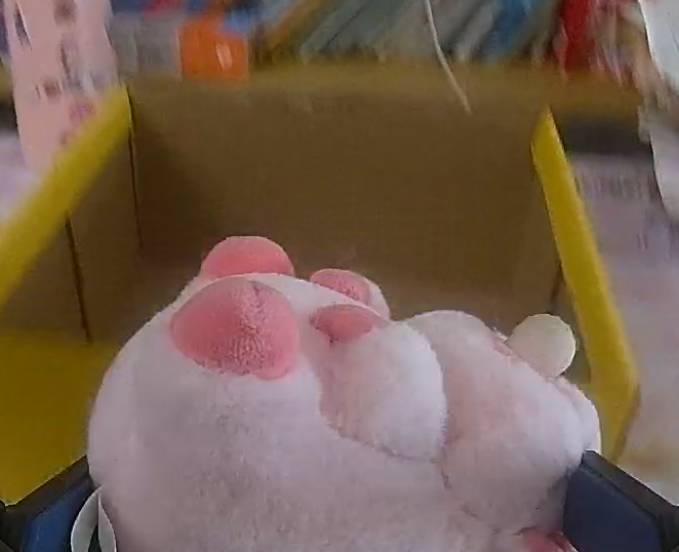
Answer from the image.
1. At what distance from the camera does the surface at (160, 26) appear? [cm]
62.8
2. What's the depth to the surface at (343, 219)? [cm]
43.7
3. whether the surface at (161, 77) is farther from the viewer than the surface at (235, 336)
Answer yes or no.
yes
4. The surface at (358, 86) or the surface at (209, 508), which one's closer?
surface at (209, 508)
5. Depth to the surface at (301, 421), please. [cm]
11.0
